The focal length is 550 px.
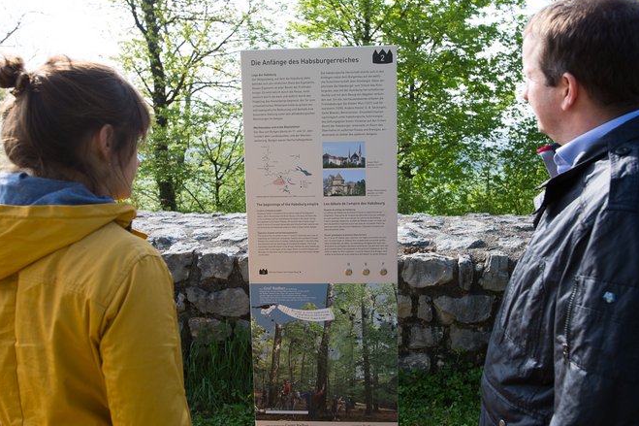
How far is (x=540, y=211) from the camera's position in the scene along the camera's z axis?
1553mm

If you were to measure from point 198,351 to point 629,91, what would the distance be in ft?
11.0

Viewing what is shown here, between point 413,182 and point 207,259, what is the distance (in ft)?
28.0

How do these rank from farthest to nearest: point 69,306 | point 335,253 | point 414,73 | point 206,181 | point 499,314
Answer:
point 206,181 → point 414,73 → point 335,253 → point 499,314 → point 69,306

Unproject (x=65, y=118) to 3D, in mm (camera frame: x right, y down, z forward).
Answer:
(-576, -213, 1252)

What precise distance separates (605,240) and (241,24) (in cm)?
1282

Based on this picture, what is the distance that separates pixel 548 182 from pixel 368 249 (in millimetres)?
1312

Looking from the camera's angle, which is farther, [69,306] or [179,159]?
[179,159]

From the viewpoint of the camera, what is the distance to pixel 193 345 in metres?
4.00

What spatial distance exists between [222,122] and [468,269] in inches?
386

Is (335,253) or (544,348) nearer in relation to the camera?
(544,348)

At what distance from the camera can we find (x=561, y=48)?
1384mm

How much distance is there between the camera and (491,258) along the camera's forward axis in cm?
385

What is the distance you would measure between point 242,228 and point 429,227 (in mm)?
1584

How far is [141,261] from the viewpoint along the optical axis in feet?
3.98

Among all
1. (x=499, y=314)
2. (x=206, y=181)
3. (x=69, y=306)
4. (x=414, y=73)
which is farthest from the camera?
(x=206, y=181)

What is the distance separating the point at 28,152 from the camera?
1287 millimetres

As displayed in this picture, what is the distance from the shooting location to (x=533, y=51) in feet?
4.85

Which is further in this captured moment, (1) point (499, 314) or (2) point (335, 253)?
(2) point (335, 253)

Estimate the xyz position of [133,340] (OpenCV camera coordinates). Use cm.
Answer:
(-40, 28, 120)

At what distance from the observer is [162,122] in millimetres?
13260

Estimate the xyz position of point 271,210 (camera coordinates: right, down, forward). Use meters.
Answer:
(-0.24, -0.01, 2.71)

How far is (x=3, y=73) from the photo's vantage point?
127cm
